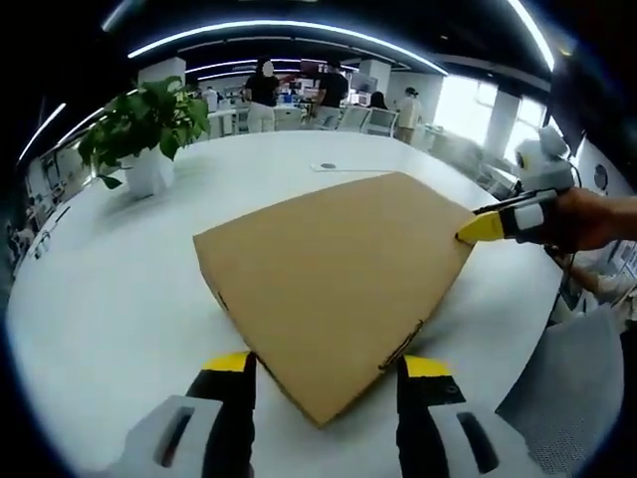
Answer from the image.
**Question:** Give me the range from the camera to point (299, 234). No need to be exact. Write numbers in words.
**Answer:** fourteen centimetres

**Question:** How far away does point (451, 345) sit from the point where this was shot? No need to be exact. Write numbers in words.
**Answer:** nineteen centimetres

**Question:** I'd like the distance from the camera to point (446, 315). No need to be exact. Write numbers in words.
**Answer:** twenty-two centimetres

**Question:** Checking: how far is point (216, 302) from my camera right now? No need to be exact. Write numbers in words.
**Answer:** twenty centimetres

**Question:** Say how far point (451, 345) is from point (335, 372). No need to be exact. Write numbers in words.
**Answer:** eighteen centimetres

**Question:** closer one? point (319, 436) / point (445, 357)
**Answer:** point (319, 436)

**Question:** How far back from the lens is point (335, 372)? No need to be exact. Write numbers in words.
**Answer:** eight centimetres

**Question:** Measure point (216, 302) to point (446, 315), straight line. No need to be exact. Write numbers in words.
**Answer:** twenty-seven centimetres

